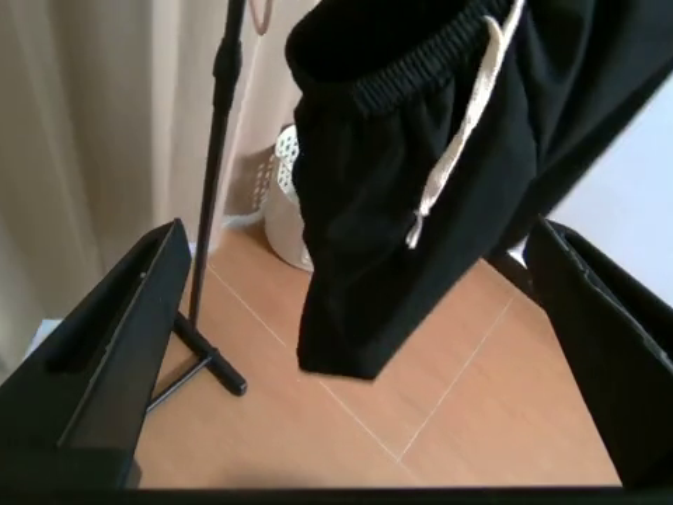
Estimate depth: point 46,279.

~36.8 inches

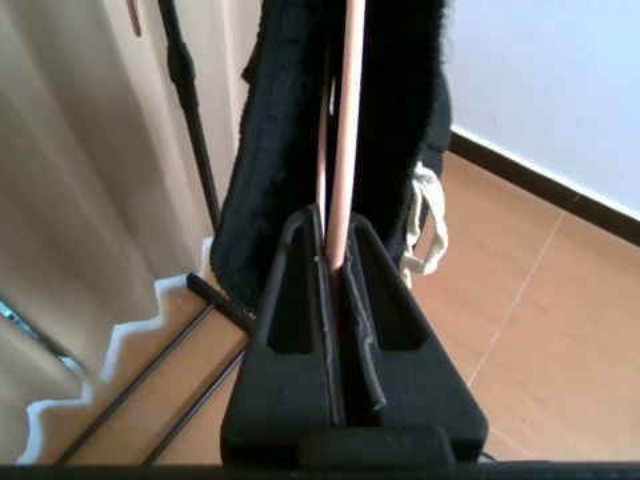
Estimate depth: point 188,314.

~48.0 inches

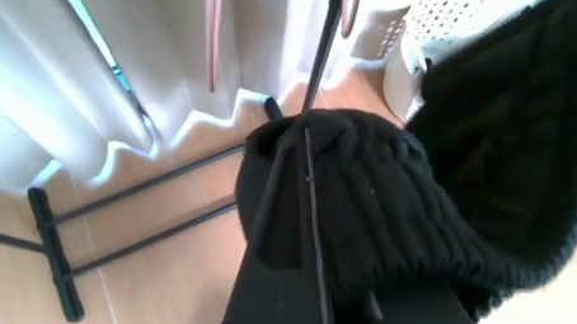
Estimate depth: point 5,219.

~46.3 inches

